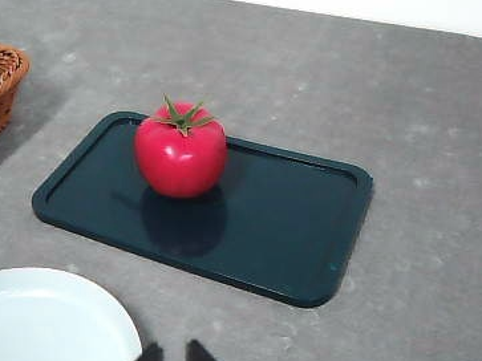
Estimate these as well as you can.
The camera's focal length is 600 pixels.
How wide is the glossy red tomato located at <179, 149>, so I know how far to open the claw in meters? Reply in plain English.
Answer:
From the image, the width of the glossy red tomato located at <179, 149> is estimated at 0.078 m.
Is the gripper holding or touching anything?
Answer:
No, it appears empty.
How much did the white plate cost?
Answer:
The photo doesn't show what the plate cost, so I can't tell.
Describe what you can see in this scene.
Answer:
A shiny red tomato with a green stem sits on a dark rectangular tray on a mottled grey surface. Part of a white plate shows at the lower left, and the edge of a brown woven basket is visible at the left. The dark tips of a gripper appear at the bottom edge.
